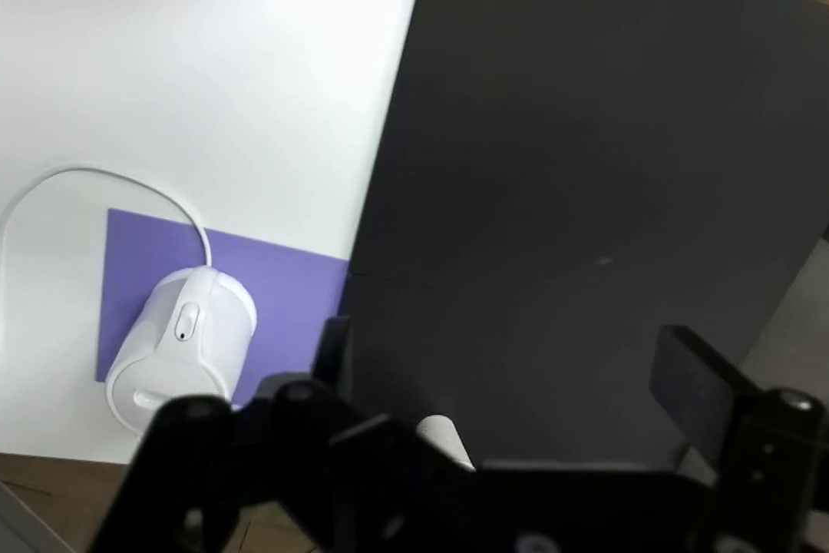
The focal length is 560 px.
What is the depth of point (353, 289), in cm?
73.3
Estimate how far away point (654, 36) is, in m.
0.629
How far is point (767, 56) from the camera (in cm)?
64.9
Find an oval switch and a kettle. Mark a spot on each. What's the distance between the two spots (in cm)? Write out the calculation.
Oval switch: pixel (186, 321), depth ≈ 54.3 cm
Kettle: pixel (167, 375), depth ≈ 54.8 cm
Offset across the image ≈ 5.7 cm
Depth offset = 54.8 - 54.3 = 0.5 cm
Distance = √(offset across the image² + depth offset²) = √(5.7² + 0.5²) = 5.7 cm
